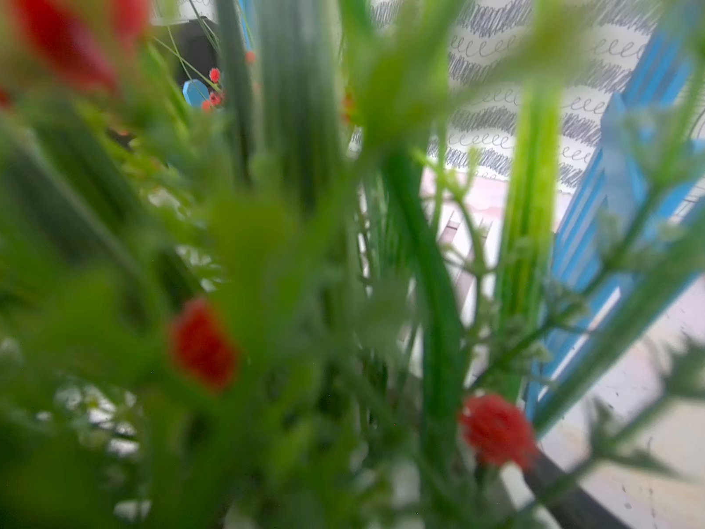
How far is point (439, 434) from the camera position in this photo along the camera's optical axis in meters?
0.071

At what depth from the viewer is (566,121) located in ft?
1.296

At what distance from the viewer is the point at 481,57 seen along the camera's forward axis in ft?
1.285

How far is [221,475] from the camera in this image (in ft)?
0.158

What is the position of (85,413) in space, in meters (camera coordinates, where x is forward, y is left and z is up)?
(0.050, 0.048, -0.025)

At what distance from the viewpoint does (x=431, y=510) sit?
67 mm

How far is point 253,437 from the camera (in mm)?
49

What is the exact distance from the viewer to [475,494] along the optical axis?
65mm

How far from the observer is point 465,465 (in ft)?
0.227

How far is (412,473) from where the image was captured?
6.7 cm

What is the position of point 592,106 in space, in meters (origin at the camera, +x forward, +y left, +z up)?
(0.376, -0.287, 0.177)

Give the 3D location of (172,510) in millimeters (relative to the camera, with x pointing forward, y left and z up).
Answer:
(47, 30, -37)
